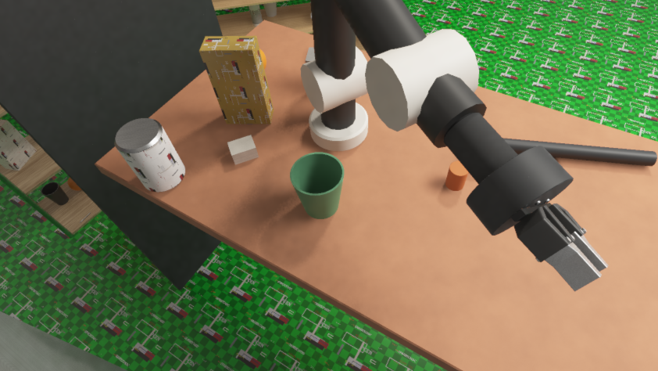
Prompt: distance from camera to the cup seen at <318, 180>? Tell me briefly.
Response: It's 0.649 metres away.

Prompt: Could you estimate how far the cylinder seen at <456, 176> is from the camera? Tell me briefly.
Response: It's about 0.623 metres away.

Prompt: What's the difference between how far the spot at pixel <60, 104> is and how far the spot at pixel <350, 47> is from the camera? Tell me briefly.
Response: About 0.254 metres further away.

Prompt: how far away is the can seen at <150, 154> from the camera in this shot
Tell me briefly.
Response: It's roughly 0.617 metres from the lens.

Prompt: what depth is the box seen at <237, 78> at
Tell me briefly.
Response: Close to 0.687 metres.

Prompt: What is the depth value of the spot at pixel <296, 102>? Tell me briefly.
Response: About 0.804 metres.

Prompt: Report the depth value at the spot at pixel <316, 133>. Tell me briefly.
Response: Around 0.706 metres.

Prompt: How much distance separates the camera from the spot at pixel <324, 138>? Tell me briefly.
Response: 0.698 metres.

